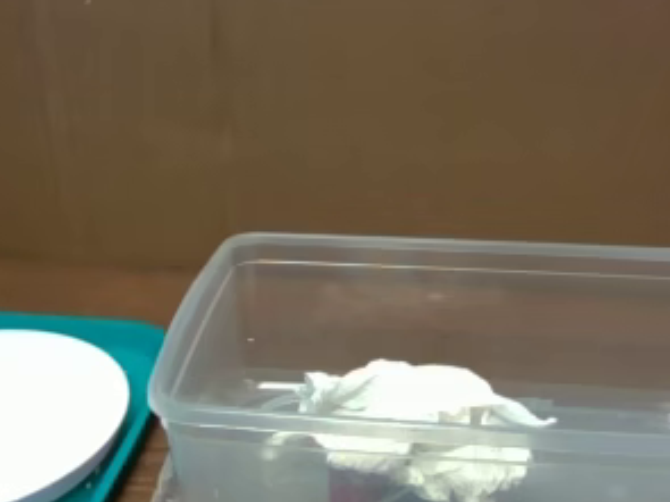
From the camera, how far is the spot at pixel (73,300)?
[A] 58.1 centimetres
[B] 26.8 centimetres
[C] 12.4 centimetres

[A] 58.1 centimetres

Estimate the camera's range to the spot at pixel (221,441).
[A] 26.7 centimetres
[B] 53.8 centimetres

[A] 26.7 centimetres

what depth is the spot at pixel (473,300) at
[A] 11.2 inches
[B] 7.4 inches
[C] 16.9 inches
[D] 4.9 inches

[C] 16.9 inches

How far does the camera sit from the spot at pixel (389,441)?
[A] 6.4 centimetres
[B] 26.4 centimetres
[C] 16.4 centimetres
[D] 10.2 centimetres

[B] 26.4 centimetres

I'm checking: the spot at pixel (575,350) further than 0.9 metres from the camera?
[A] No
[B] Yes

[A] No

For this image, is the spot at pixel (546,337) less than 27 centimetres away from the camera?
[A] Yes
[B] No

[B] No

